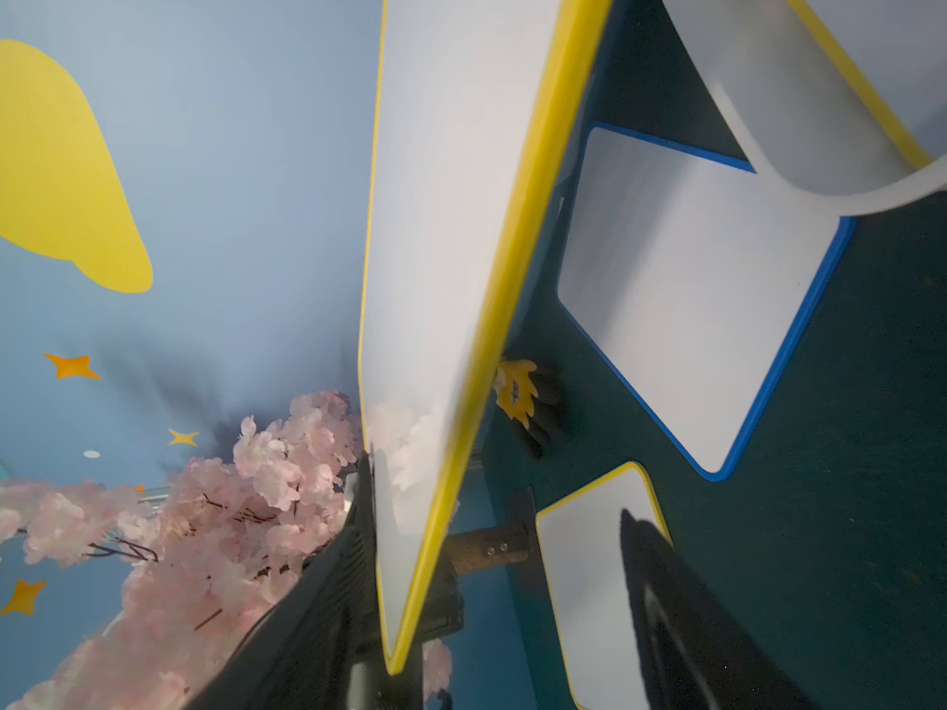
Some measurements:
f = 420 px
**Question:** The distance from the gripper fingertips to the blue-edged whiteboard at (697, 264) is what?
**Answer:** ~30.0 centimeters

